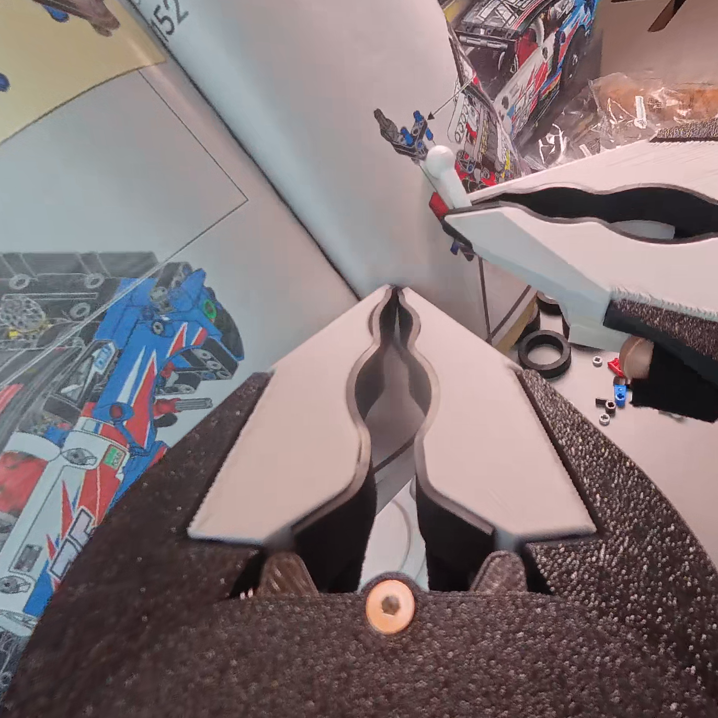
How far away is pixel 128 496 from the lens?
2.97 inches

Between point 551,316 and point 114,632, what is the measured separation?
374 millimetres

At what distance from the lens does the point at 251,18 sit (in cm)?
11.9

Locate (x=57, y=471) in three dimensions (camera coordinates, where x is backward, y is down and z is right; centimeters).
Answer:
(-12.9, 3.0, -8.1)

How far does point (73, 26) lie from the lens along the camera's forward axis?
105mm

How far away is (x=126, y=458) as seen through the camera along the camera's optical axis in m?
0.133

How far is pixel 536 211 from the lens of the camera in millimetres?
136

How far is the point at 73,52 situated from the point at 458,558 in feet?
0.463

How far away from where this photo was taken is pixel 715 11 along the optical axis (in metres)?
0.484

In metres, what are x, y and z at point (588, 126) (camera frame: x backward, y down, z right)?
(-0.399, -0.243, 0.242)

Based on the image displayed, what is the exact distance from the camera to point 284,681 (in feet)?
0.160

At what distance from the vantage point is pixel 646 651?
0.046 meters

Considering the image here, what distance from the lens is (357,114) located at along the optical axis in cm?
13.7

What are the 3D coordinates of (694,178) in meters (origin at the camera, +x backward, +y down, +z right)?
(-0.108, -0.052, 0.098)

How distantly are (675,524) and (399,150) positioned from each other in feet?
0.447
